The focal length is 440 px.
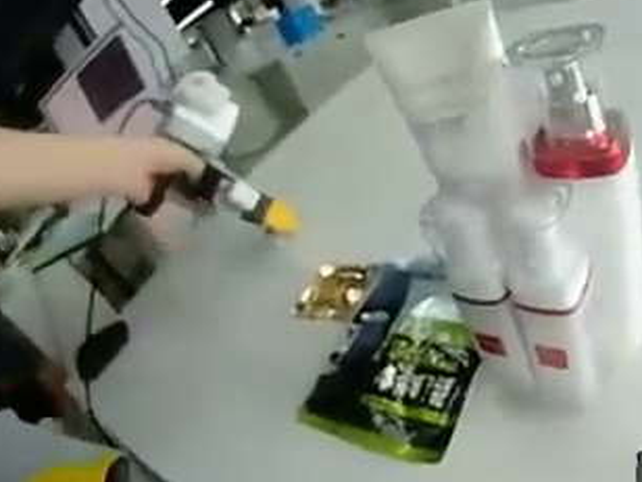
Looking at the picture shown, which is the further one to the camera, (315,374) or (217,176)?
(217,176)

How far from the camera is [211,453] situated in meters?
0.301

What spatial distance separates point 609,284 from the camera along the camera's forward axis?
0.157 meters

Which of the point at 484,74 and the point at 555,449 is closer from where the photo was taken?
the point at 484,74

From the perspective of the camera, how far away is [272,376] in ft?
1.104

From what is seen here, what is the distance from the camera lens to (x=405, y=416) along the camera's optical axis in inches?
9.41

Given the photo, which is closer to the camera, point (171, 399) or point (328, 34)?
point (171, 399)

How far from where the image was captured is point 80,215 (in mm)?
746

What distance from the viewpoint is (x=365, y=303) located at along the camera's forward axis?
0.339 metres

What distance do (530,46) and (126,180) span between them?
35.9cm

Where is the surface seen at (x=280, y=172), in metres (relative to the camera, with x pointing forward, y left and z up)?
(0.736, 0.069, 0.115)

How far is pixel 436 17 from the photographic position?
14.9cm

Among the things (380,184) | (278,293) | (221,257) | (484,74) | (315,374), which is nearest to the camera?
(484,74)

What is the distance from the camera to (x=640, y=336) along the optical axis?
0.585 feet

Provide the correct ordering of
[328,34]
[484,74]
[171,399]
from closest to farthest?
[484,74] < [171,399] < [328,34]

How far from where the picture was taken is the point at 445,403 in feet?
0.761

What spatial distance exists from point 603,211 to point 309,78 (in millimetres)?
3077

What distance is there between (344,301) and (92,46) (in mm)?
688

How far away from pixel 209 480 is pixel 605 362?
0.270m

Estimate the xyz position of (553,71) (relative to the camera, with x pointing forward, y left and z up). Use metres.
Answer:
(0.130, -0.078, 0.060)

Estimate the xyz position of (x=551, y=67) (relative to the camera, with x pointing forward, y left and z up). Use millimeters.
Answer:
(129, -77, 61)

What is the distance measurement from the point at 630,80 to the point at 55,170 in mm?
619

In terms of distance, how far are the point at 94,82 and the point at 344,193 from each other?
1.841 feet
